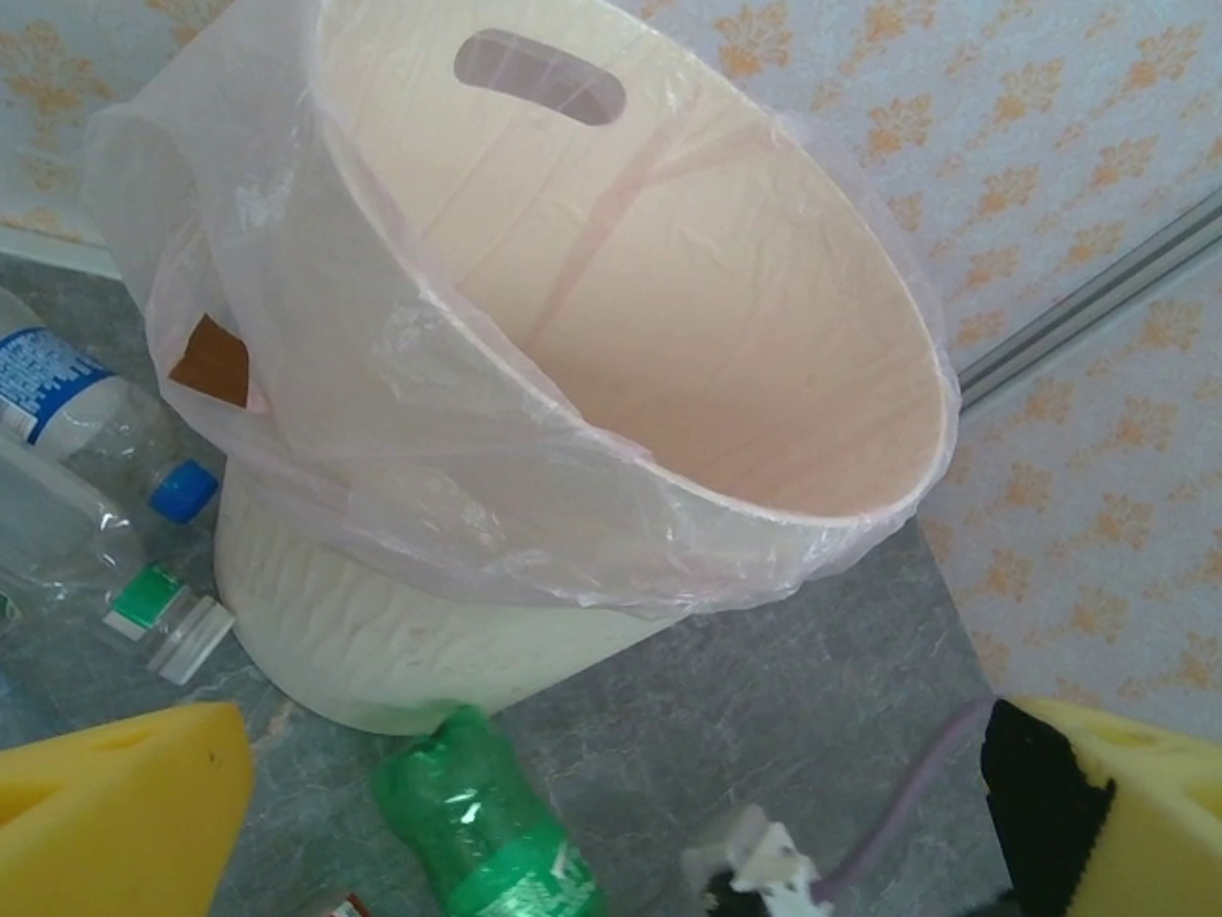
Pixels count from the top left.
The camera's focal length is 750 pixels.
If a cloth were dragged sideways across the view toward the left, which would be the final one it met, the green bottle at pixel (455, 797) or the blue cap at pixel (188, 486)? The blue cap
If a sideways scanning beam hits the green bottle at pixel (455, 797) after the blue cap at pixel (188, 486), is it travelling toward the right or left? Right
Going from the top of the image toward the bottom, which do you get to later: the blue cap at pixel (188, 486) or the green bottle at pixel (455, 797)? The green bottle
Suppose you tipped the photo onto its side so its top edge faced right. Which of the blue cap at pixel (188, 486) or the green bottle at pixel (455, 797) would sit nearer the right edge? The blue cap
